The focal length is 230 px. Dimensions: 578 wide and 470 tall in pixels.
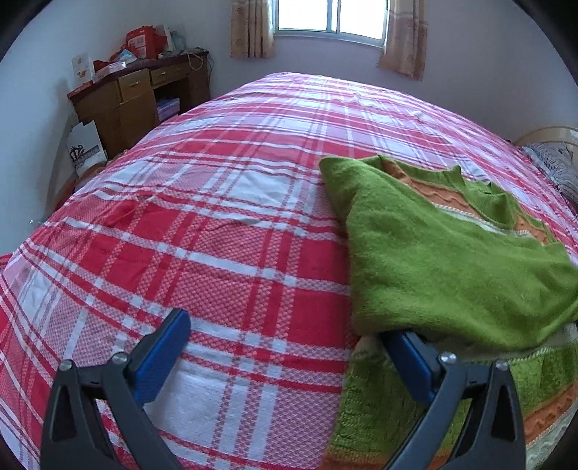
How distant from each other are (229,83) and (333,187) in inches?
87.36

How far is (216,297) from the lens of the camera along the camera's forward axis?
119 mm

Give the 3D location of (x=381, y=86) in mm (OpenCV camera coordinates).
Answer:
(819, -1309, 1533)

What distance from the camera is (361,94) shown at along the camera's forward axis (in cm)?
62.8

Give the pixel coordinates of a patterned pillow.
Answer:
(560,167)

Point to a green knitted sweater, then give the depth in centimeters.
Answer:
(446, 267), 11.7 centimeters

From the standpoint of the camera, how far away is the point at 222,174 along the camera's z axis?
20.3 centimetres

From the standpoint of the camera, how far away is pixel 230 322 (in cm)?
11.1

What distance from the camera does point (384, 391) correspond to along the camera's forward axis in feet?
0.268

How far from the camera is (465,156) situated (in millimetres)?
323

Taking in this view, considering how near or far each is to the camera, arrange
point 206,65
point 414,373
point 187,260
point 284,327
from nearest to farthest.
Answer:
point 414,373 → point 284,327 → point 187,260 → point 206,65

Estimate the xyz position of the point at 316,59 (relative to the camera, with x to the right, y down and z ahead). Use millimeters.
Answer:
(250, -1526, 1507)

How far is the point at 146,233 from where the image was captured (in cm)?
14.4

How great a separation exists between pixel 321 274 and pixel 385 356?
0.064 meters

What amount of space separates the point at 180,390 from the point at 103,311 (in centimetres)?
7.2

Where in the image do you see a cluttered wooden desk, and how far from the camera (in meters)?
(137, 94), 0.985 meters

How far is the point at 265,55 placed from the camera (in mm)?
1476

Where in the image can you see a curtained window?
[330, 13]

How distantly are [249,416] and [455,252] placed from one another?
16.3 centimetres

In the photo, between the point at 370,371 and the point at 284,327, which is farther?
the point at 284,327

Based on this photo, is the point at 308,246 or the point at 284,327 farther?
the point at 308,246
